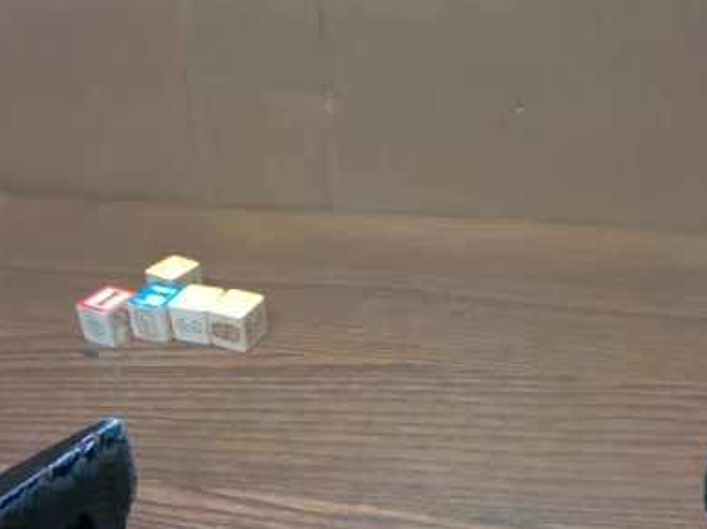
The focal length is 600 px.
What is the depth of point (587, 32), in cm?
54.1
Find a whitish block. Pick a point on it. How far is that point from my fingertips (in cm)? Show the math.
Where the fingertips would meet: pixel (415, 453), depth ≈ 9.5 cm
Whitish block: pixel (105, 323), depth ≈ 41.7 cm
Ahead = object depth − fingertip depth = 41.7 − 9.5 = 32.2 cm
Right of the fingertips ≈ -21.9 cm
Down from the fingertips ≈ 2.7 cm
Distance = √(ahead² + right² + down²) = √(32.2² + (-21.9)² + 2.7²) = 39.0 cm
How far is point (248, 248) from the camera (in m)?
0.568
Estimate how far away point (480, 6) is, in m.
0.543
